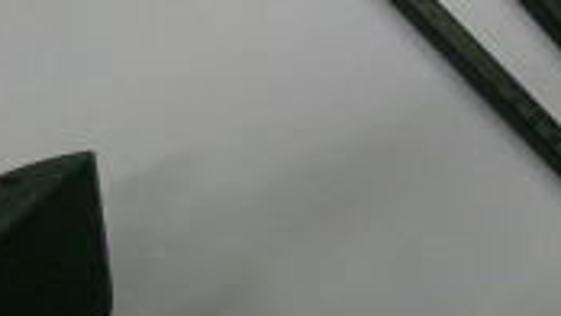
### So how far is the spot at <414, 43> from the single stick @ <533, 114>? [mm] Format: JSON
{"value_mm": 27}

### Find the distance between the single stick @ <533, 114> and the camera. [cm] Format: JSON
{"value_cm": 12.3}

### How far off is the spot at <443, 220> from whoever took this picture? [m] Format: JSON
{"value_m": 0.118}

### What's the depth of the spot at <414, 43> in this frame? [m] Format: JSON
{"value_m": 0.133}

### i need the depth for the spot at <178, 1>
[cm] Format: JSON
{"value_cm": 13.9}

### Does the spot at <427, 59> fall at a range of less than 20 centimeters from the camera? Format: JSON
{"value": true}

